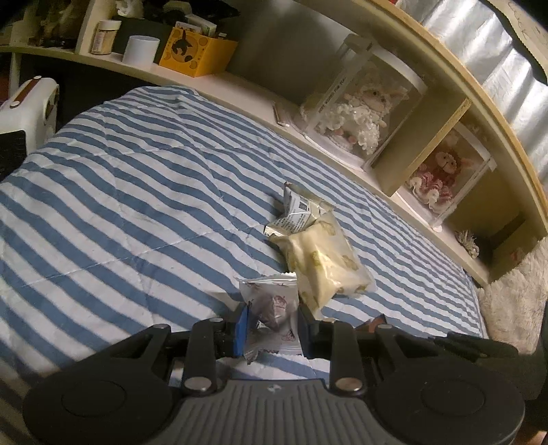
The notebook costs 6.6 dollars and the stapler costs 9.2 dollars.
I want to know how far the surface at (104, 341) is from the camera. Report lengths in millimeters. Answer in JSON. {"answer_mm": 120}
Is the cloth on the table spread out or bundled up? Spread out
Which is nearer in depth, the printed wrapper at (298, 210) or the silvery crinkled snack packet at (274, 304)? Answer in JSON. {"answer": "silvery crinkled snack packet"}
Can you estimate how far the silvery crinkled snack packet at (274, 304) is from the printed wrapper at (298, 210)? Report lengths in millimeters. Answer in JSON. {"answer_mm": 126}
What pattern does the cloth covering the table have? Wavy stripes
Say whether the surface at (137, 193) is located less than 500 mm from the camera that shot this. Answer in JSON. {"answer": true}
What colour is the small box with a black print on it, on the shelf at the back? Yellow-orange
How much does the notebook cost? The notebook costs 6.6 dollars.
